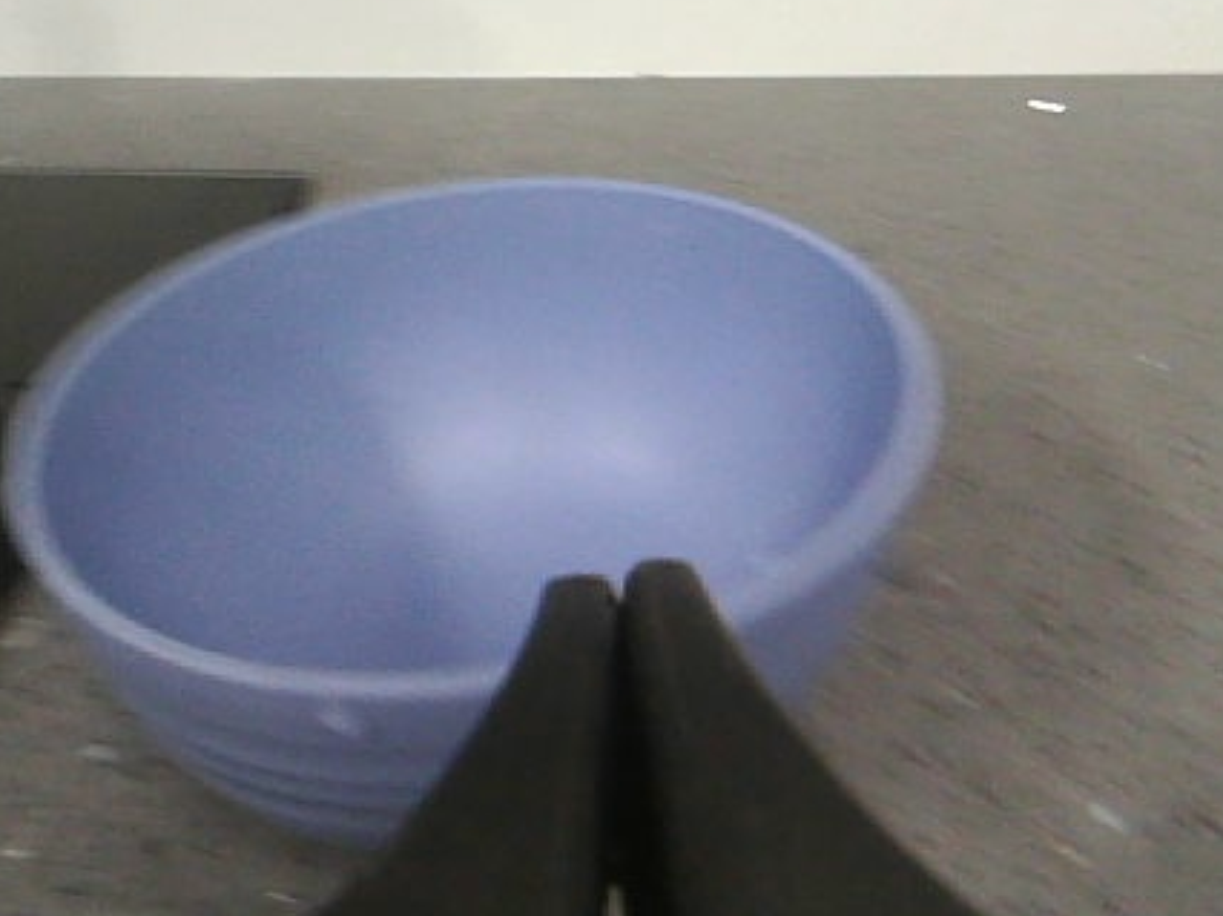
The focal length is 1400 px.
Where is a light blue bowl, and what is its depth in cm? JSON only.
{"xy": [308, 472], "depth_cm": 27.9}
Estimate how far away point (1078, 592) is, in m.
0.29
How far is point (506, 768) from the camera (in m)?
0.08
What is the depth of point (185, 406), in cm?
25.8
